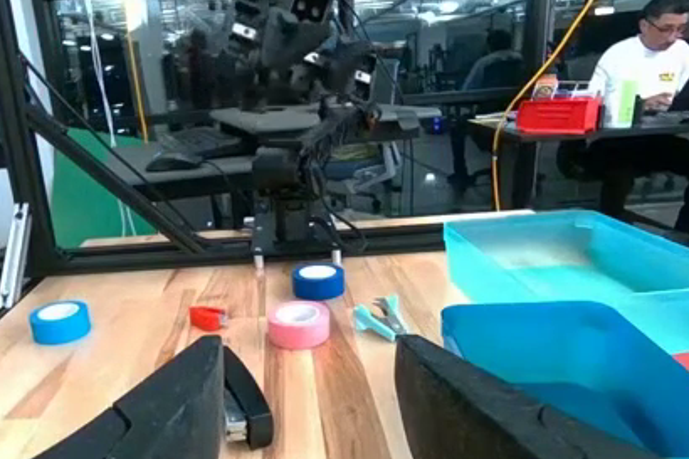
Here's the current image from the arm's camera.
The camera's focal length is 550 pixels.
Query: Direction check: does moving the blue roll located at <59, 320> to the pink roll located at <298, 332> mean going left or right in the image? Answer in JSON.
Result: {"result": "right"}
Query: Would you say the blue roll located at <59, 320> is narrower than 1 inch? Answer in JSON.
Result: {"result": false}
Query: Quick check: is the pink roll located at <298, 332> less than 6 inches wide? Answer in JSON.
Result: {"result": true}
